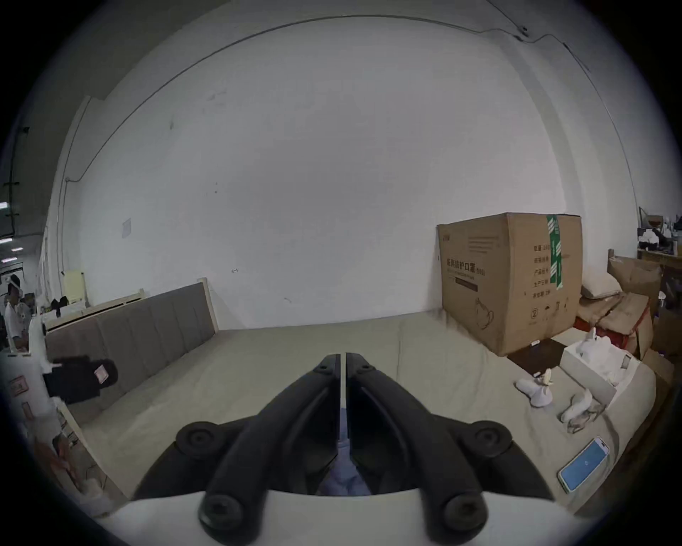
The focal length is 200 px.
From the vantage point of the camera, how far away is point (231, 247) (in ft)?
3.812

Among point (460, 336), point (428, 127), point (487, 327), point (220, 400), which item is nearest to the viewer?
point (220, 400)

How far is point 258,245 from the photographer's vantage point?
1.150 meters

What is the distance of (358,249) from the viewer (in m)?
1.121

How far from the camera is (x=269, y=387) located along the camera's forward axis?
59.4 centimetres

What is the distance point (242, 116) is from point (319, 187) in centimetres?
84.2

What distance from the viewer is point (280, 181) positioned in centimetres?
108.7

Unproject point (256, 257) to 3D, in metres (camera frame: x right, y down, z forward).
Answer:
(-0.512, -0.094, 1.161)

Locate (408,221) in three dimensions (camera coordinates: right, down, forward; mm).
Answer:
(384, -295, 1080)

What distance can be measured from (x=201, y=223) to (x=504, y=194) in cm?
207.2

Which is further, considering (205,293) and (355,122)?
(205,293)

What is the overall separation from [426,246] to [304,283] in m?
0.740

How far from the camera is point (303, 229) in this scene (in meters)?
1.122

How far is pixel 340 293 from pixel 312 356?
0.448m

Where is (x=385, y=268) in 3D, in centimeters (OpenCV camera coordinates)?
(25.1, -2.9, 112.6)

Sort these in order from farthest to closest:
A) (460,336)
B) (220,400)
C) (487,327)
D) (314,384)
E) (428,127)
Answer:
1. (428,127)
2. (460,336)
3. (487,327)
4. (220,400)
5. (314,384)

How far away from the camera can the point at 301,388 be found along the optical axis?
0.075 meters

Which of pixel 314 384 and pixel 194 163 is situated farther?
pixel 194 163

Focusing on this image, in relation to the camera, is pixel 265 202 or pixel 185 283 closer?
pixel 265 202

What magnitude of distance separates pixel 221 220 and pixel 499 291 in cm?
151.2

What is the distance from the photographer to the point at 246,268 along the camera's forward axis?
1175 millimetres

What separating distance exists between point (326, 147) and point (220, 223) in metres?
0.820

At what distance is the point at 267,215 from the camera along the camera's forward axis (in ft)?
3.681
